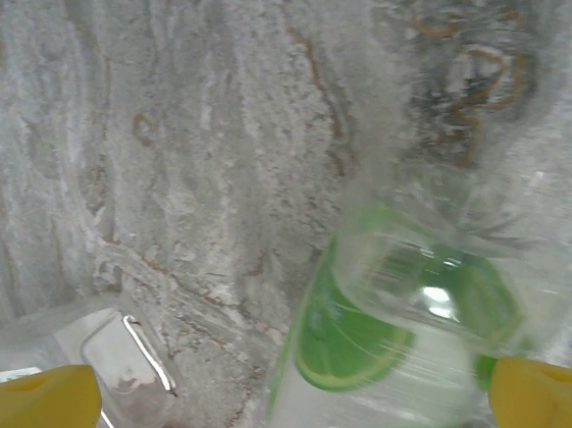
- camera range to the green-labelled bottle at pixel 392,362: 0.10 m
